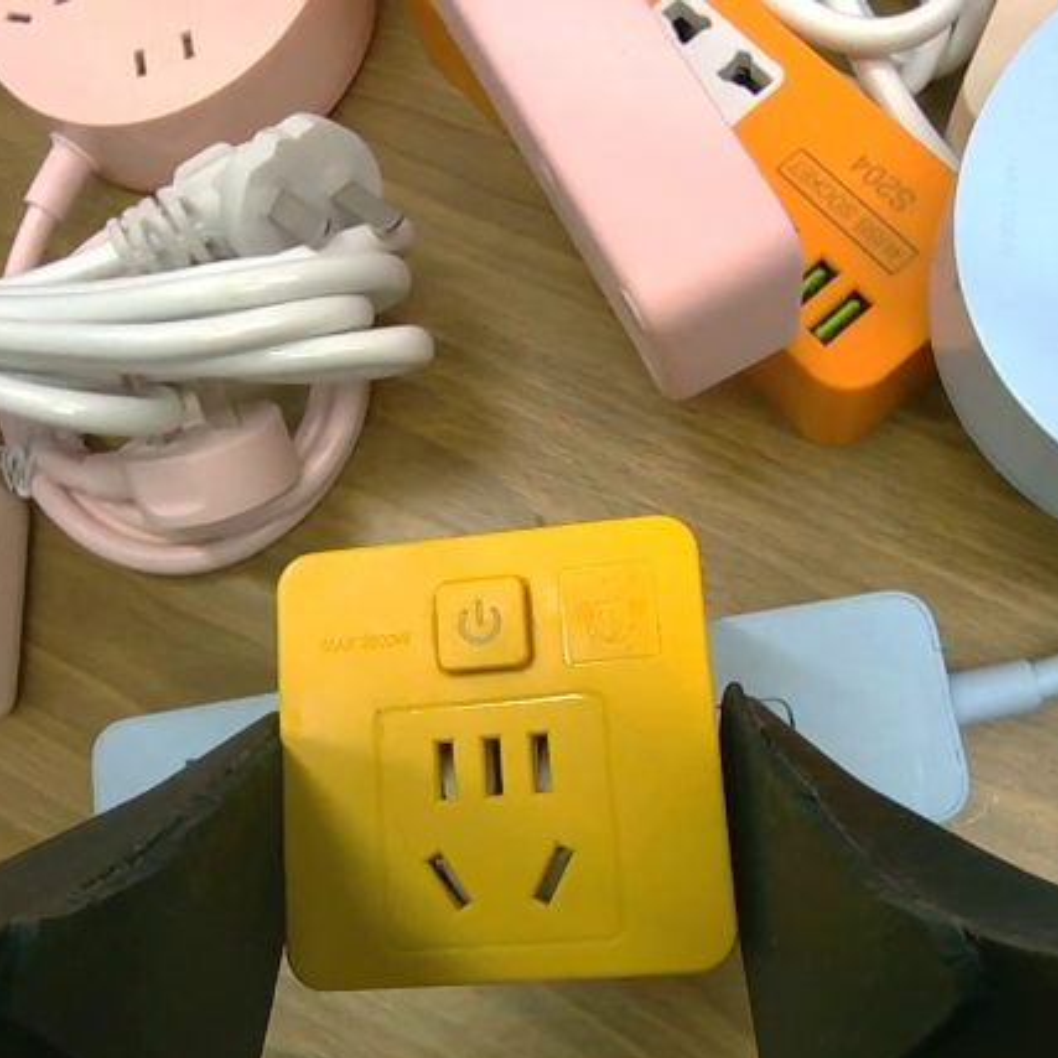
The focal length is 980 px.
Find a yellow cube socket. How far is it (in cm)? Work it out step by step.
Position in the image: (506, 799)
Endpoints: (485, 536), (515, 979)
Apparent size = sqrt((515 - 485)^2 + (979 - 536)^2) = 444 px
Actual size ≈ 5.5 cm
Depth = focal length * actual size / apparent size = 980 * 5.5 / 444 = 12.1 cm
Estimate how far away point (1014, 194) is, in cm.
13.9
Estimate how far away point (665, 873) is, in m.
0.117
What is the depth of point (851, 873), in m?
0.085
